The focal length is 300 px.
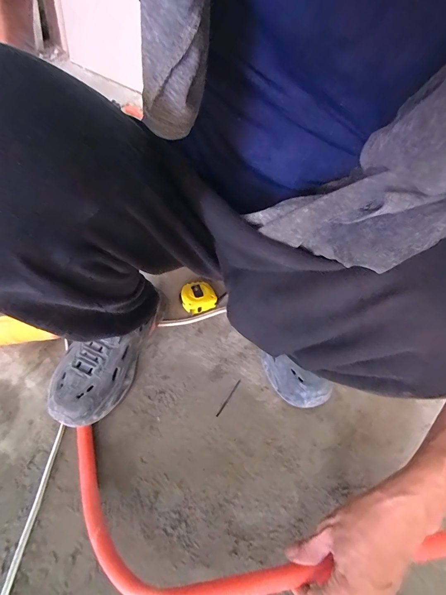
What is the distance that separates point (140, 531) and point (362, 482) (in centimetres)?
31.8

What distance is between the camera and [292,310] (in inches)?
9.70

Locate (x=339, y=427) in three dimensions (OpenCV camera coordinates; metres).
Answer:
(0.190, 0.212, 0.489)

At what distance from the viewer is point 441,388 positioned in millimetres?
187

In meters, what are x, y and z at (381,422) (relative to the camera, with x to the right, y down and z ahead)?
(0.262, 0.206, 0.494)

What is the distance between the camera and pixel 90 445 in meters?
0.442

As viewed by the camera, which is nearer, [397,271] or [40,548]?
[397,271]

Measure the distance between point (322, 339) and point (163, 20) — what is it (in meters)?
0.217

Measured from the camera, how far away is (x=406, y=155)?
16.8cm

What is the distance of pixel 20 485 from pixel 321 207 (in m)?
0.528

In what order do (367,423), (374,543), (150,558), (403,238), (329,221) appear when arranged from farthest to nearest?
1. (367,423)
2. (150,558)
3. (374,543)
4. (329,221)
5. (403,238)

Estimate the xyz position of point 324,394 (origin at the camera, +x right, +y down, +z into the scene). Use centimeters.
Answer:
(16.3, 15.5, 48.2)

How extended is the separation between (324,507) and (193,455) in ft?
0.643

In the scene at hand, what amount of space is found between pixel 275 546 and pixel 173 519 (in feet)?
0.454

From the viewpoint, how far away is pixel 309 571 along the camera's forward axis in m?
0.318

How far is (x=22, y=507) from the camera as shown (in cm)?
40.8

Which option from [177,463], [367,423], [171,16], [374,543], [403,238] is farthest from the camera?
[367,423]

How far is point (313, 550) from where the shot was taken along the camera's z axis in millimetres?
320

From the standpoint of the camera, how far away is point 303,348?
0.825 feet

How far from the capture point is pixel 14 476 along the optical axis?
0.429m

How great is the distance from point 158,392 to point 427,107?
19.07 inches

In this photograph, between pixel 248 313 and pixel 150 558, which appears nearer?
pixel 248 313

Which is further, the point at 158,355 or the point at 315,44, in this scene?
the point at 158,355
